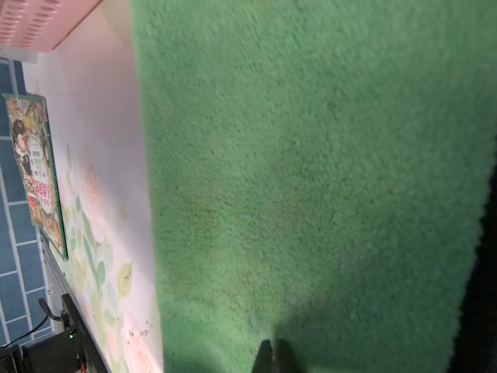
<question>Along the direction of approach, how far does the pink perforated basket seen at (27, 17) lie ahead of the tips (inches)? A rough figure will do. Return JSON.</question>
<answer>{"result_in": 6}</answer>
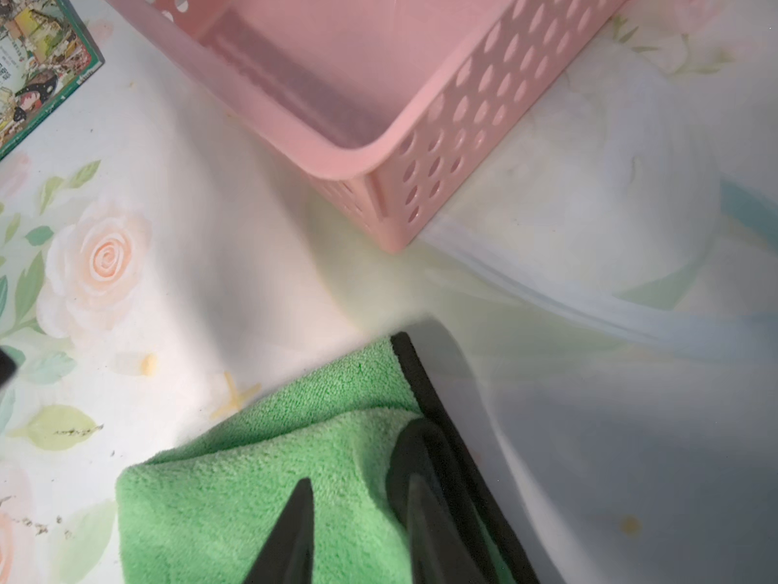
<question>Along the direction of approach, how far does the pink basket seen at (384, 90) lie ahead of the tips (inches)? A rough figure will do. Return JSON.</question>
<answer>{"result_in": 7}</answer>
